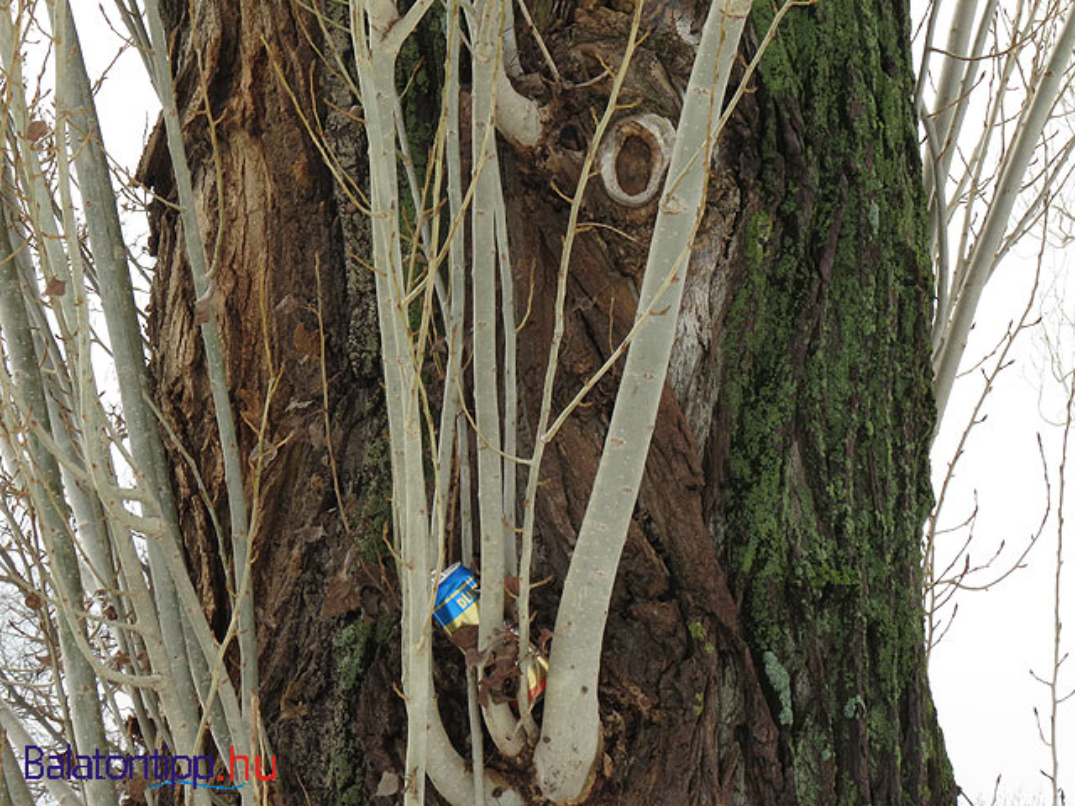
Question: How far does the blue and yellow wrapper lie from the point of view of this shot?
Answer: 5.2 ft

